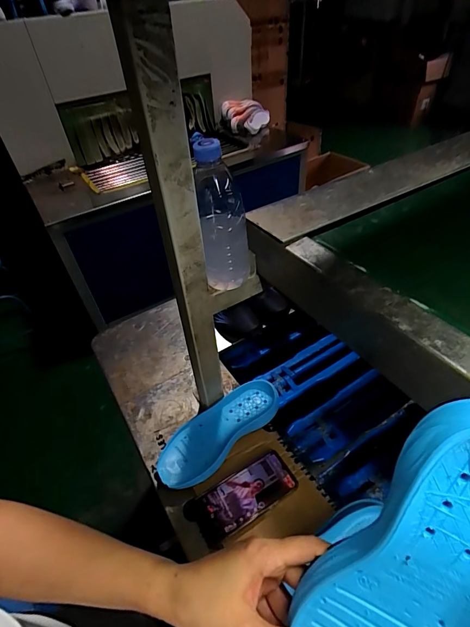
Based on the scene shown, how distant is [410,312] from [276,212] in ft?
0.754

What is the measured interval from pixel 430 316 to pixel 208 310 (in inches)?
11.62

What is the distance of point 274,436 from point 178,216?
445mm

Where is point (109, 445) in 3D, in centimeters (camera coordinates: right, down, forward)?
(-53.0, 55.8, 147.9)

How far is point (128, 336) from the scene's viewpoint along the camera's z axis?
2.864 ft

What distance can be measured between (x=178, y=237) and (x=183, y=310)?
146 mm

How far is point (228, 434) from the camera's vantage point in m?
0.645

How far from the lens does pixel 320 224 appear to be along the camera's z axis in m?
0.456

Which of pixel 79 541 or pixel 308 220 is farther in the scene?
pixel 308 220

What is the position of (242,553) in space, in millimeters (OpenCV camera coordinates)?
(6, 184, 269)

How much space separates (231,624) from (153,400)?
20.38 inches

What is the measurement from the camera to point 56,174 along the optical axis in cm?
161.1

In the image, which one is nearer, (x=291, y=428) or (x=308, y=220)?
(x=308, y=220)

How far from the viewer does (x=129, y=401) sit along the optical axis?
28.76 inches

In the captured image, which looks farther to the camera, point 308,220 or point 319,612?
point 308,220

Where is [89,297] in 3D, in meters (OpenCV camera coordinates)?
(-0.702, -0.077, 1.689)

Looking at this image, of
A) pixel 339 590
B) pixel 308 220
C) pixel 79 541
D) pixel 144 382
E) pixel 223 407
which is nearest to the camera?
pixel 339 590

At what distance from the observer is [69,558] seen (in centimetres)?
28.1

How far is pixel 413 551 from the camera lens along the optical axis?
0.732 feet

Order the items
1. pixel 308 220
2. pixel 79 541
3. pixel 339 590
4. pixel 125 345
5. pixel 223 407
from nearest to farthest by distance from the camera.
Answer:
pixel 339 590 → pixel 79 541 → pixel 308 220 → pixel 223 407 → pixel 125 345

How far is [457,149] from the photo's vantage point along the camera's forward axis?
60.6 cm

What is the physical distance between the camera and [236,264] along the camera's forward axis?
1.583 ft

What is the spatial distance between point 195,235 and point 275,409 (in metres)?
0.385
